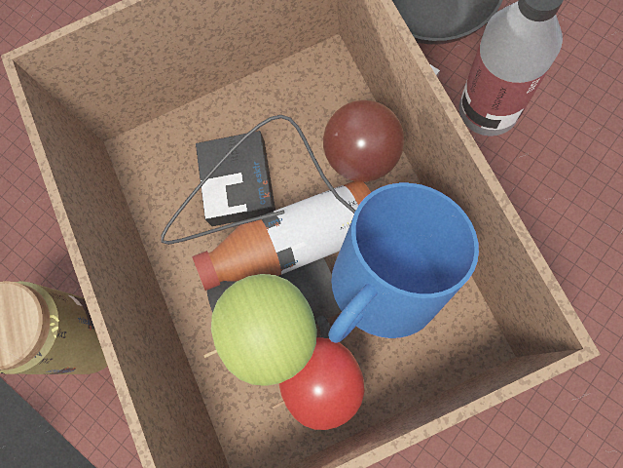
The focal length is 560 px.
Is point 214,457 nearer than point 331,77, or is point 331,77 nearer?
point 214,457

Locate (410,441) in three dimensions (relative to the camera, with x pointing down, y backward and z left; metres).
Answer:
(0.132, -0.360, -0.063)

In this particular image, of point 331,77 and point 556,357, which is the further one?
point 331,77

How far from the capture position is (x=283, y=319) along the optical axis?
1.239 feet

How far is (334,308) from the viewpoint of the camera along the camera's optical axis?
0.500 meters

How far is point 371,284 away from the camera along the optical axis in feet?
1.234

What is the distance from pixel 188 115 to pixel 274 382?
34.0cm

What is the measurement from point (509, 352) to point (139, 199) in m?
0.401

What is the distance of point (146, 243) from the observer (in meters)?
0.585

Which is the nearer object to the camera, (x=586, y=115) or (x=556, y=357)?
(x=556, y=357)

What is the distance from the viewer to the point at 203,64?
57.1 centimetres

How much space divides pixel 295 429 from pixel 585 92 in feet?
1.471

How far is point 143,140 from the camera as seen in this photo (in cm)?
61.4

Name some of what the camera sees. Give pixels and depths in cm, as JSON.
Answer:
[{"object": "bottle", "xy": [283, 238], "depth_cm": 44.8}, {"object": "ball", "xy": [363, 140], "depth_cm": 43.5}, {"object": "box", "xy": [235, 179], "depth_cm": 56.3}]

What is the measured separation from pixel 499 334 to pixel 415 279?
0.434ft

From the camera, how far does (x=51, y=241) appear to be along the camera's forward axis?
0.598 m

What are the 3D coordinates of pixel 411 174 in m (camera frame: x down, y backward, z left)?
(-0.061, -0.578, -0.102)

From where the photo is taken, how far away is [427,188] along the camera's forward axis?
1.343ft
